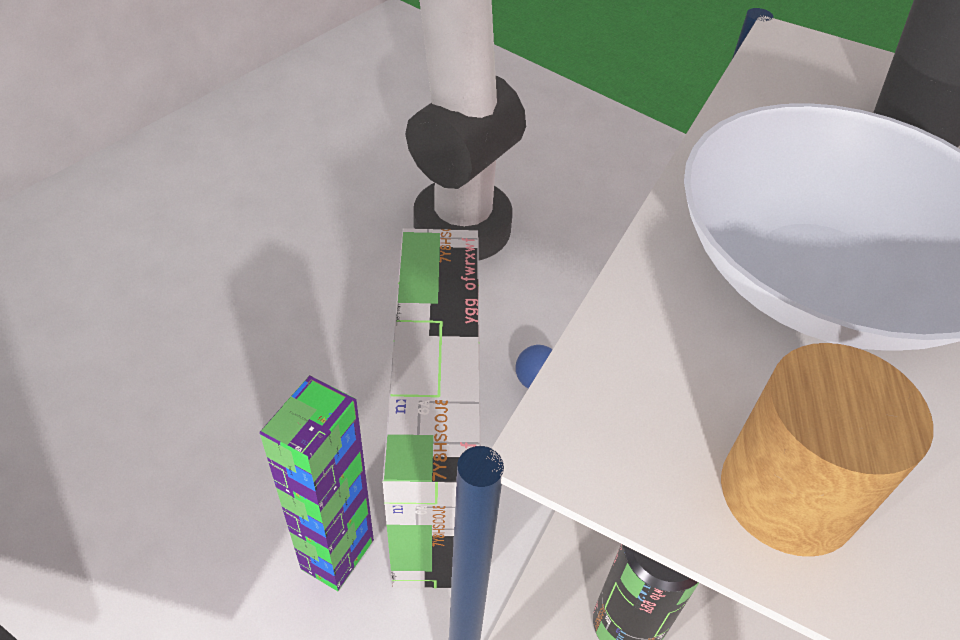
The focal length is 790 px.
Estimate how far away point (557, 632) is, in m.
0.590
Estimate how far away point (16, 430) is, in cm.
68.6
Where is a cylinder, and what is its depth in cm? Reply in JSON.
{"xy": [824, 448], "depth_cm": 26.0}
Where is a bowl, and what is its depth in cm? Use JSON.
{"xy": [833, 222], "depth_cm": 42.0}
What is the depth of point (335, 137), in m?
0.974
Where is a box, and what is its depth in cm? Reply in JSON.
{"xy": [431, 401], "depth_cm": 52.4}
